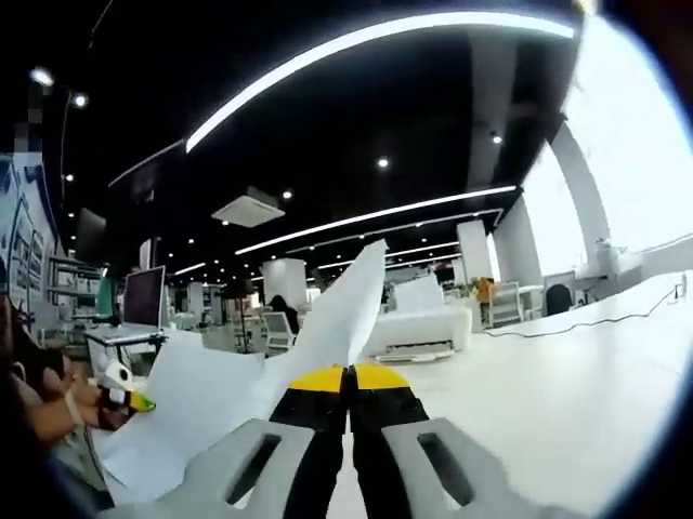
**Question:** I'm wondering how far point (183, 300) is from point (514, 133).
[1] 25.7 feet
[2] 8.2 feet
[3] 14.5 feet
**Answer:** [1] 25.7 feet

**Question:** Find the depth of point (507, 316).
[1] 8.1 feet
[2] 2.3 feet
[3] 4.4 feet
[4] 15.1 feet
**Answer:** [1] 8.1 feet

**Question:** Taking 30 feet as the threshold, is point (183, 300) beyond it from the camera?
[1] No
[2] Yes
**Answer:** [1] No

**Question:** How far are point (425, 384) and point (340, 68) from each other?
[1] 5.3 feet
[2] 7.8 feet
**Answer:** [2] 7.8 feet

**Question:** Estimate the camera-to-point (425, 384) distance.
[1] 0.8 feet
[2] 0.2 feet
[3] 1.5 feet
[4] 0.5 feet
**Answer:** [3] 1.5 feet

